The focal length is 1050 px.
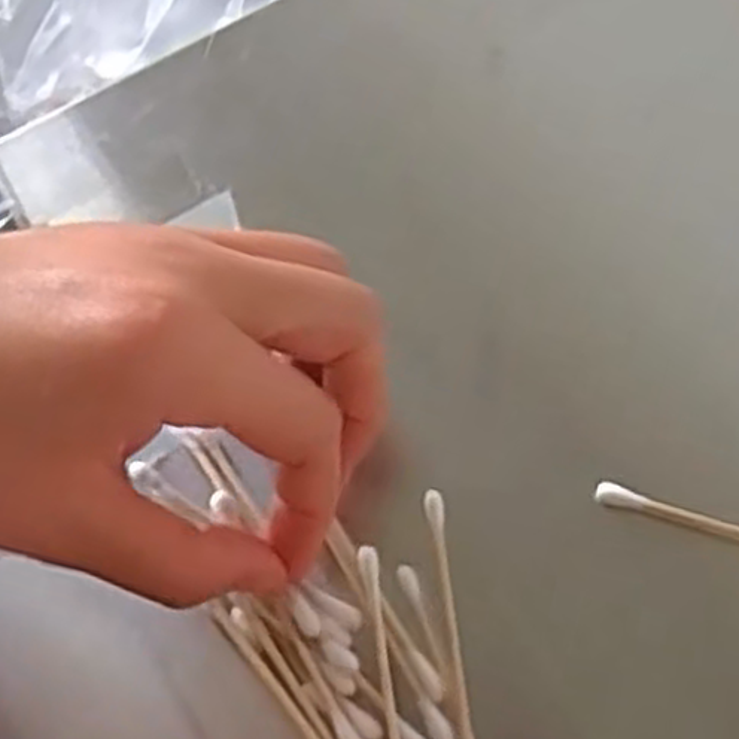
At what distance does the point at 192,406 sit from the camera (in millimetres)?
219

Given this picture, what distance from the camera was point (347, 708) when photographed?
0.849ft

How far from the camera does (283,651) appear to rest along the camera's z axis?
0.864 ft

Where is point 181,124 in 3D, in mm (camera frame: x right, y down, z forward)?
(-61, -80, 339)

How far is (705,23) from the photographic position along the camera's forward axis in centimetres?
32.7

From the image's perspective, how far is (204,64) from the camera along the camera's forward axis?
0.34m

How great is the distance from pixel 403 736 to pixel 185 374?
4.07 inches

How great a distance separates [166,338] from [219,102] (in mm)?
154

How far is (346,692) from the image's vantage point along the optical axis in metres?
0.26

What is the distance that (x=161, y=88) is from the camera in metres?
0.34

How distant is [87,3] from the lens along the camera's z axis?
2.487 ft

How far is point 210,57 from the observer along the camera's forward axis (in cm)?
34.0

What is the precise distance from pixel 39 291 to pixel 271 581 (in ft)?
0.28

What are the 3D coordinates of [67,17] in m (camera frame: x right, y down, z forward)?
(-0.221, -0.260, 0.762)

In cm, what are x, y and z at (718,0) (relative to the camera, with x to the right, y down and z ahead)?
(11.6, -12.2, 32.9)
